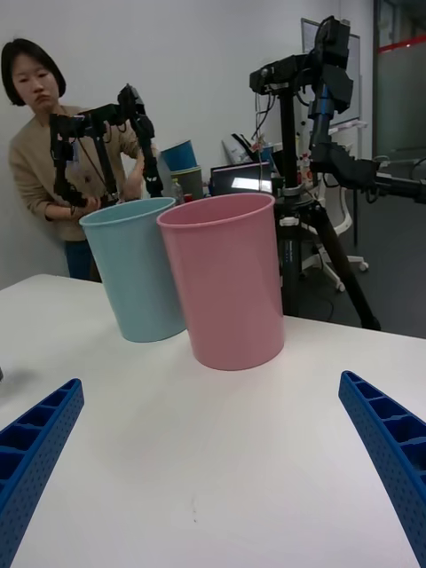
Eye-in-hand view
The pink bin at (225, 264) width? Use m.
0.14 meters
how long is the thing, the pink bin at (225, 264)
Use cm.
27 centimeters
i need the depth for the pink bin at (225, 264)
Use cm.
44 centimeters
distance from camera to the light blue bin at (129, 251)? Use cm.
54 centimeters
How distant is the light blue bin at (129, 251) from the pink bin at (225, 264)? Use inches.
7 inches
